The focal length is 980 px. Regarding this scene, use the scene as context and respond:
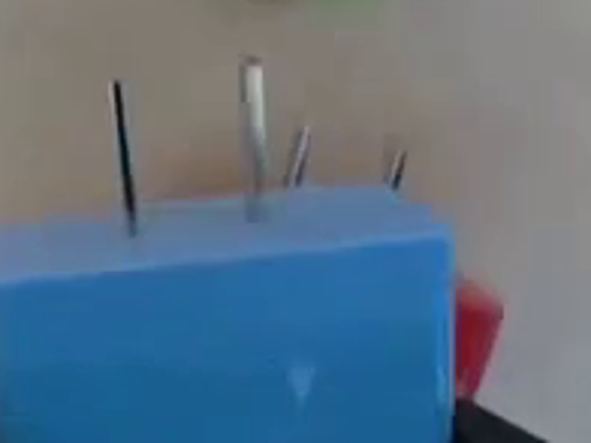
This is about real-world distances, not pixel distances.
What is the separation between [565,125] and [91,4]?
7.2 centimetres

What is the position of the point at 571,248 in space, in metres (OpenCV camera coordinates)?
(0.041, 0.004, 0.159)

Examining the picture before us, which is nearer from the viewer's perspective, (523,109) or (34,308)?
(34,308)

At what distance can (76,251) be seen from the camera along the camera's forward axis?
9.2 centimetres

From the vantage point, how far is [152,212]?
0.357 feet

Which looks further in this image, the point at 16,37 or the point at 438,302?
the point at 16,37

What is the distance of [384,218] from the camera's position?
97 mm

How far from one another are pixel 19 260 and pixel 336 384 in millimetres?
31

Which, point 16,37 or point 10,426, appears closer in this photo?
point 10,426

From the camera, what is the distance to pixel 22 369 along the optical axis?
0.08 meters

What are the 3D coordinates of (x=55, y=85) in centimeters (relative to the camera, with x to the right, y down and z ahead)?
(-3.4, -1.9, 13.7)

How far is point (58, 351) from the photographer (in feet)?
0.28

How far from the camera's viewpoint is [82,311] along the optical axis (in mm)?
85

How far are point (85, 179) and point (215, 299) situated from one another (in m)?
0.06

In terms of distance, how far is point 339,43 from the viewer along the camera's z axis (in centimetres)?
14.5

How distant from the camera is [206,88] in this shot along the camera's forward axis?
142 millimetres
